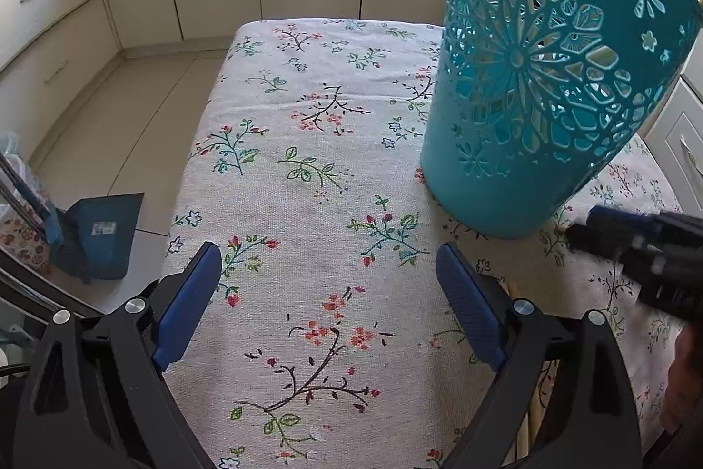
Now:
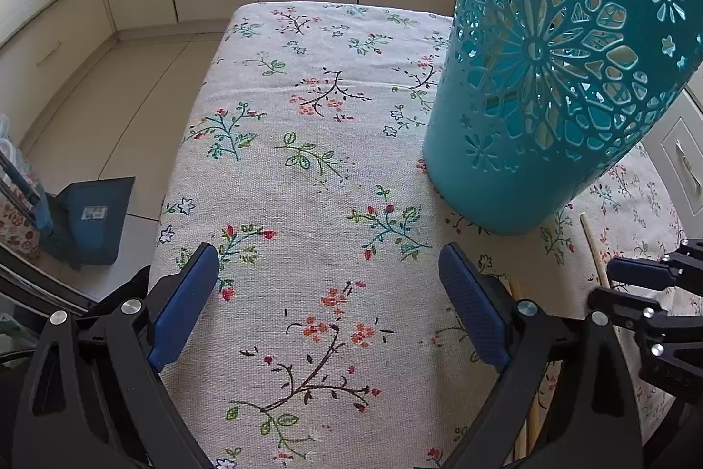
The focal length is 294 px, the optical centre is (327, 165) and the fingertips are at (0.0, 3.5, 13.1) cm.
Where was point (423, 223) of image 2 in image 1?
[421, 230]
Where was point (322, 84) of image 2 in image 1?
[323, 99]
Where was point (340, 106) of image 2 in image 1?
[339, 120]
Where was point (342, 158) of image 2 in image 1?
[342, 170]
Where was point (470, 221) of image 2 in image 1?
[467, 227]
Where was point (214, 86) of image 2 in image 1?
[219, 103]
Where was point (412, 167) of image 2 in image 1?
[410, 177]
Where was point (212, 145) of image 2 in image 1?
[218, 161]
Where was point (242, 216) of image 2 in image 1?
[246, 227]
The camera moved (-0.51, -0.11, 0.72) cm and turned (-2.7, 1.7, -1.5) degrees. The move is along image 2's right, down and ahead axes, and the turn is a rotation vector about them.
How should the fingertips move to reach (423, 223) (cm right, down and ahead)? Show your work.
In image 1: (421, 230)
Lens distortion: small
Corrected for the turn = (421, 230) rotated by (2.7, -1.7, 1.5) degrees = (409, 217)
Disparity in x = 409 - 423 = -14 px
Pixels from centre = 409 - 327 = 82 px
Depth = (focal length * move right - pixels from centre * move ahead) / disparity = (294 * (-0.51) - 82 * 0.72) / (-14) = (-149.94 - 59.04) / (-14) = -208.98 / (-14) = 14.9 cm
Right of the camera ~ 5.1 cm
Down from the camera ~ 3.1 cm
From the fingertips = (right, down, depth) - fingertips = (5.1, 3.1, 14.9) - (0.0, 3.5, 13.1) = (5.1, -0.4, 1.8) cm
Would the fingertips close on that exact spot? no
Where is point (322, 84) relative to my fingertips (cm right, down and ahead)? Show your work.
In image 1: (323, 99)
Lens distortion: small
Corrected for the turn = (323, 99) rotated by (2.7, -1.7, 1.5) degrees = (316, 84)
Disparity in x = 316 - 322 = -6 px, too small to triangulate
Depth by eye ~ 20.4 cm
Right of the camera ~ -0.4 cm
Down from the camera ~ -5.8 cm
From the fingertips = (right, down, depth) - fingertips = (-0.4, -5.8, 20.4) - (0.0, 3.5, 13.1) = (-0.4, -9.3, 7.3) cm
Would the fingertips close on that exact spot? no
